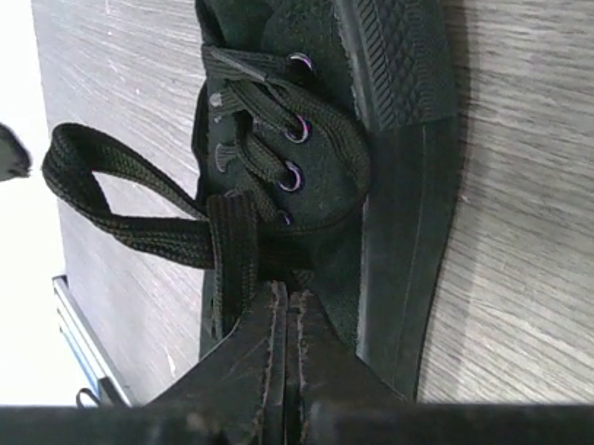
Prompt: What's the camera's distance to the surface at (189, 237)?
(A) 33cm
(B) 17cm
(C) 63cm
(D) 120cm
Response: B

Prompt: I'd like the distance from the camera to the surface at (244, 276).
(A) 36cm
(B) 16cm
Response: B

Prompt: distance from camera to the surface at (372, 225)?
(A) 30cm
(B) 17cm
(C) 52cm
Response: B

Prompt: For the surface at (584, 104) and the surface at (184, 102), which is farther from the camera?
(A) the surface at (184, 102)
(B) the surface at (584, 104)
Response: A

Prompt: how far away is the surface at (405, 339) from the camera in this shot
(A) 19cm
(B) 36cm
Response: A

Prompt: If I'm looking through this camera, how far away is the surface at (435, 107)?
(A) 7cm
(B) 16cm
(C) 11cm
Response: B

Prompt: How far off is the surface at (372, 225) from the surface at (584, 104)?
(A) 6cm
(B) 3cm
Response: A

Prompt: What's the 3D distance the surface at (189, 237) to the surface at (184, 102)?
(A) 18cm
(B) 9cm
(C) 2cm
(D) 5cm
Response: A

